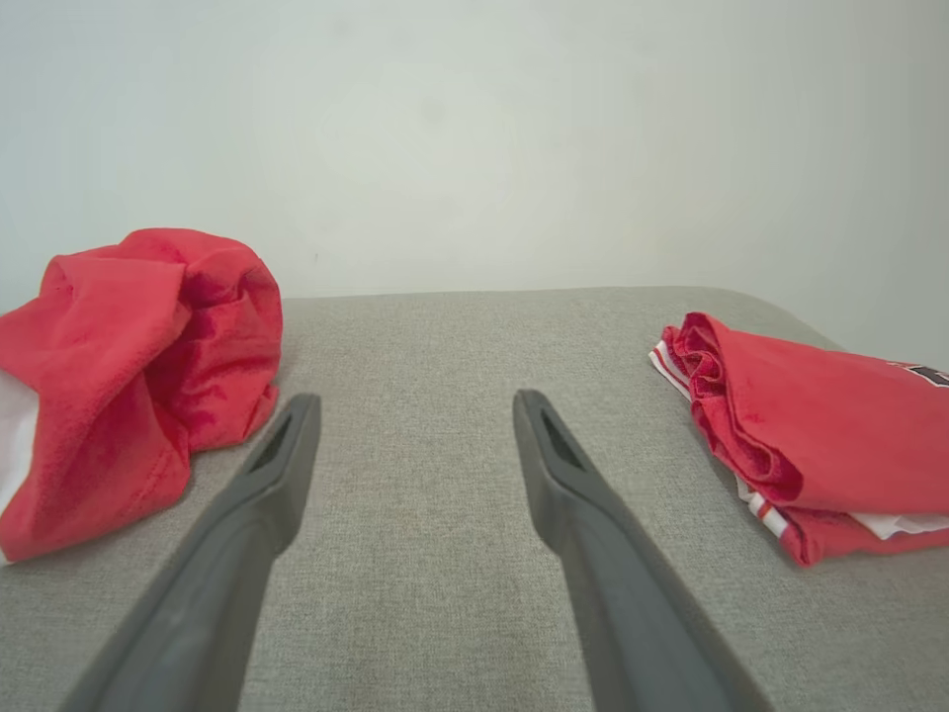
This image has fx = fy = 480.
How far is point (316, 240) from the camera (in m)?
0.61
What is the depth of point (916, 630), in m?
0.18
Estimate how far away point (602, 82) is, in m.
0.53
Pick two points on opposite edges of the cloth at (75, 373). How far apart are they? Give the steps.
Real size ≈ 12.2 cm
Endpoints: (20, 307), (179, 496)
Apparent size = √((179 − 20)² + (496 − 307)²) = 247 px
